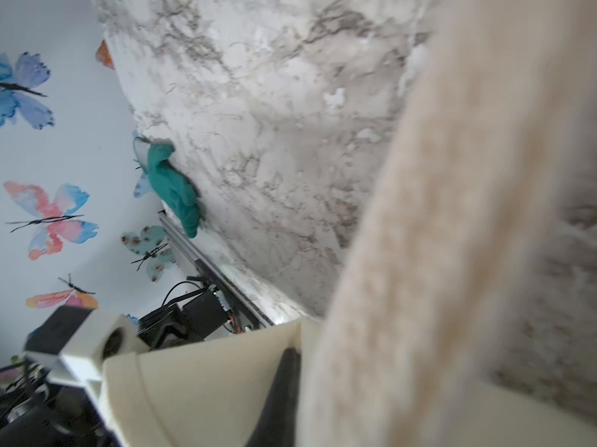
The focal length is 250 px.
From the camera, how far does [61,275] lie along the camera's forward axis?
532 mm

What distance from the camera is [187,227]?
384 millimetres

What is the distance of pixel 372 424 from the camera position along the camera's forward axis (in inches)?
3.73

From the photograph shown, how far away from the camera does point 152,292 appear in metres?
0.684

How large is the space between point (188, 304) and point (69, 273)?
334 mm

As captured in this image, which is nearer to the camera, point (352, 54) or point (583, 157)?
point (583, 157)

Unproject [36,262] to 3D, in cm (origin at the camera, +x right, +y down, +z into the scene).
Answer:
(-51.1, 7.0, 49.8)

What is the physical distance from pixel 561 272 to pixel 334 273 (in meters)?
0.130

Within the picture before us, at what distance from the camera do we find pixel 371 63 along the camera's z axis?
0.118m

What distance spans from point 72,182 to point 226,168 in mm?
431

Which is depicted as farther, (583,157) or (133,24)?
(133,24)

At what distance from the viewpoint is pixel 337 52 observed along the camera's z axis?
0.128 m

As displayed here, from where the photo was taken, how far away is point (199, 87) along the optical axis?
245mm

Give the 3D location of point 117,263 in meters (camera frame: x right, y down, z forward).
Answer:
(-0.427, 0.089, 0.600)

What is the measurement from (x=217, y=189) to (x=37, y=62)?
1.314 ft

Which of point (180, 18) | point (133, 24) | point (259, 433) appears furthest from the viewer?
point (133, 24)

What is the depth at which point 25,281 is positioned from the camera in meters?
0.494
